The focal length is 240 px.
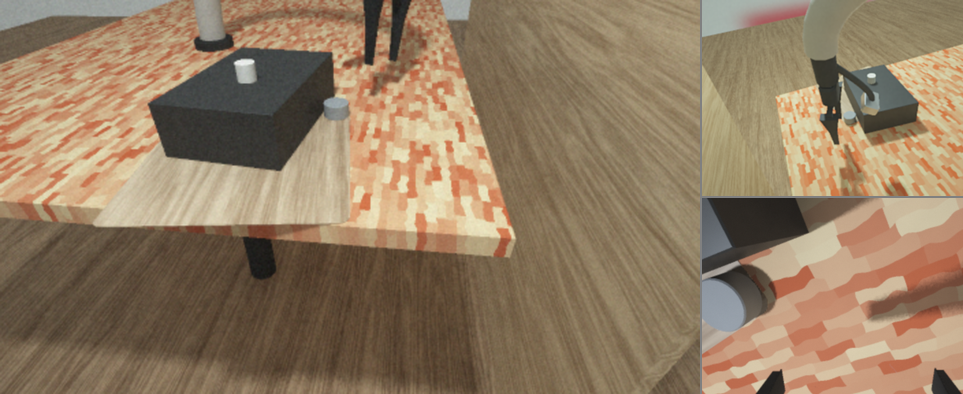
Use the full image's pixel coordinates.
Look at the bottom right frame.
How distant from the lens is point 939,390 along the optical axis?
0.339 ft

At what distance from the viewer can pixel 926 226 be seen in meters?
0.139

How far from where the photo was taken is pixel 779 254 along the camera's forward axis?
6.76 inches

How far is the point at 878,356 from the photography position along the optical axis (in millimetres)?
175

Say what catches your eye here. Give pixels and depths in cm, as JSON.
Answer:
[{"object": "cylinder", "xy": [727, 300], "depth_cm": 16.8}]

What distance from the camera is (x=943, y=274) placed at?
0.473 ft

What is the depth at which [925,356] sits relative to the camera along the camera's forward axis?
0.538 ft
